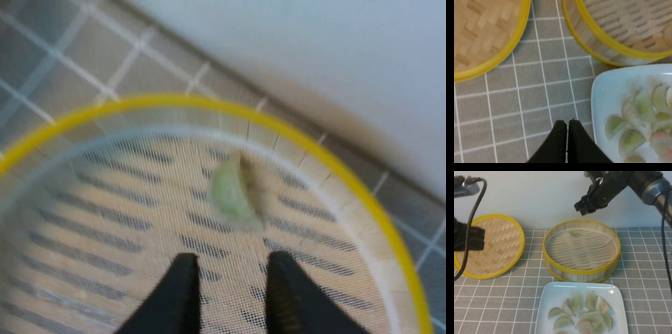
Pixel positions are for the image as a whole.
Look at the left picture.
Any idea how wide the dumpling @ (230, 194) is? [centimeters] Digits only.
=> 2.4
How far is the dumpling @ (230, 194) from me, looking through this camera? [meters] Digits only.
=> 0.268
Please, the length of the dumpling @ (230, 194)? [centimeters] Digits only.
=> 4.4
